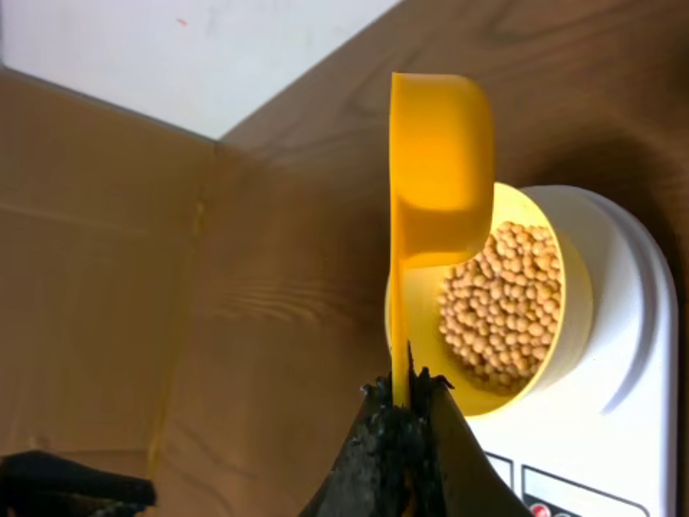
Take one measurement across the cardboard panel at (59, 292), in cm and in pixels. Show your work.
Actual size ≈ 59.2 cm
Edge pixels: (47, 443), (76, 95)
Apparent size = √((76 − 47)² + (443 − 95)²) = 349 px
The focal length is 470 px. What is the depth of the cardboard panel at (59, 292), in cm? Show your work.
Depth = focal length × actual size ÷ apparent size = 470 × 59.2 ÷ 349 = 79.7 cm
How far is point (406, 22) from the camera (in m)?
0.484
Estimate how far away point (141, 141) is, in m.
0.868
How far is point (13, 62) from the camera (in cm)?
74.6
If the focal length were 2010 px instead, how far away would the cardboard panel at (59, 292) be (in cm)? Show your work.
Depth = focal length × actual size ÷ apparent size = 2010 × 59.2 ÷ 349 = 341.0 cm
